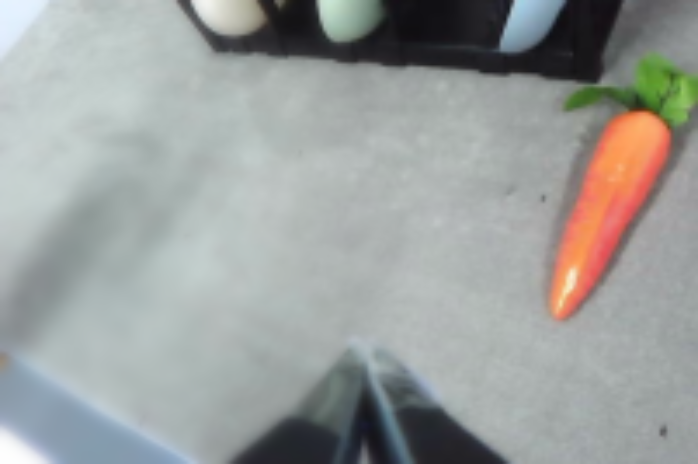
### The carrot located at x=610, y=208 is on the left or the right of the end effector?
right

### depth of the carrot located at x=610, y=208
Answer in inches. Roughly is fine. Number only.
15

